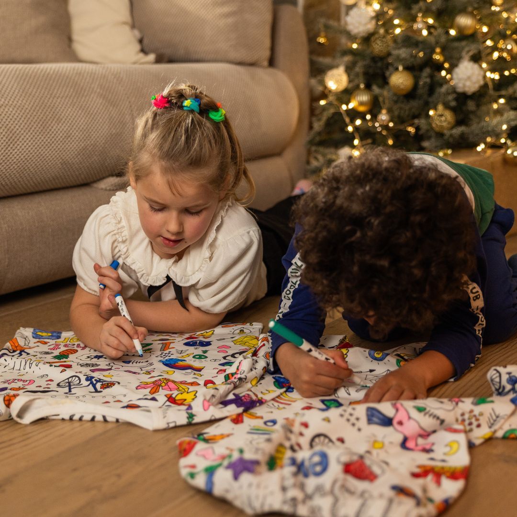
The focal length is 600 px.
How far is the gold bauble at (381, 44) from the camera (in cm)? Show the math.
Endpoints: (380, 32), (380, 56)
True span ≈ 7.2 cm
Span in pixels = 56 - 32 = 24 px
Distance = focal length · true span / span in pixels = 600 · 7.2 / 24 = 180.0 cm
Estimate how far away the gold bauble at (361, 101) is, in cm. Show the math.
Endpoints: (361, 87), (361, 112)
True span ≈ 7.8 cm
Span in pixels = 112 - 87 = 25 px
Distance = focal length · true span / span in pixels = 600 · 7.8 / 25 = 187.2 cm
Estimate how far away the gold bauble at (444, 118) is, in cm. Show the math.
Endpoints: (441, 103), (441, 132)
True span ≈ 8.2 cm
Span in pixels = 132 - 103 = 29 px
Distance = focal length · true span / span in pixels = 600 · 8.2 / 29 = 169.7 cm
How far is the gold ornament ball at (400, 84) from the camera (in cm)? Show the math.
Endpoints: (388, 82), (414, 82)
True span ≈ 7.7 cm
Span in pixels = 414 - 388 = 26 px
Distance = focal length · true span / span in pixels = 600 · 7.7 / 26 = 177.7 cm
